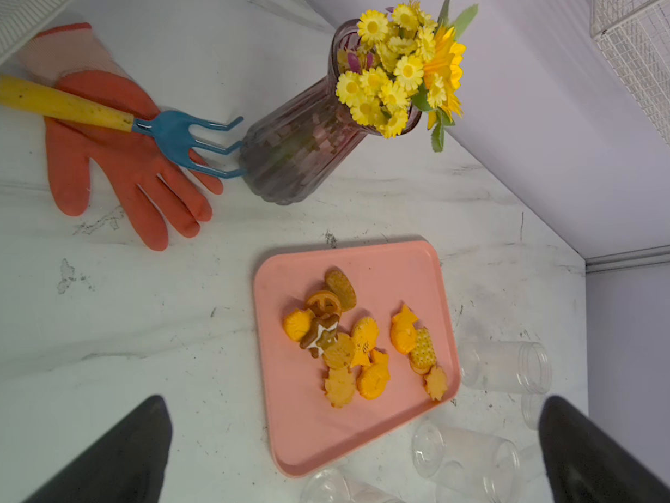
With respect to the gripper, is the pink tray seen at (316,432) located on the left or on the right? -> left
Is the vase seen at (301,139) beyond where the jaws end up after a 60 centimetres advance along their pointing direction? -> no
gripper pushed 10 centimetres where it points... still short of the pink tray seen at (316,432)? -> yes
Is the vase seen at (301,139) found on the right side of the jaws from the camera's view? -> no
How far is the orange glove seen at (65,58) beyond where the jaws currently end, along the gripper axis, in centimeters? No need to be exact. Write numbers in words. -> thirty-one centimetres
